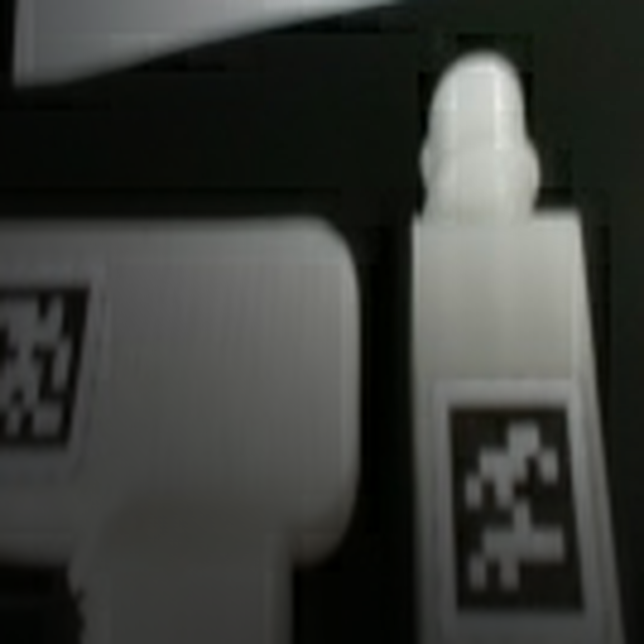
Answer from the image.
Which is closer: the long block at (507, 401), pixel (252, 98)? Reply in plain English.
Going with the long block at (507, 401).
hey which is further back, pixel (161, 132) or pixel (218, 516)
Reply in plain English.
Pixel (161, 132) is further away.
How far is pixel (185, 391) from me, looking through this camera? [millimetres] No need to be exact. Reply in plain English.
Roughly 143 mm.
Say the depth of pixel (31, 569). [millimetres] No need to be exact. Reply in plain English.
About 149 mm.
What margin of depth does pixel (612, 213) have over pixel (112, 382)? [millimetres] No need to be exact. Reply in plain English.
Close to 25 mm.
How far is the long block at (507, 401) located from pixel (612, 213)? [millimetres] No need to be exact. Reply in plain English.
About 59 mm apart.
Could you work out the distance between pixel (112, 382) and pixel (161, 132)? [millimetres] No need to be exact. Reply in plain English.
Just about 52 mm.
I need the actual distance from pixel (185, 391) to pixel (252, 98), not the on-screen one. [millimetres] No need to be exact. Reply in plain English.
That's roughly 59 mm.
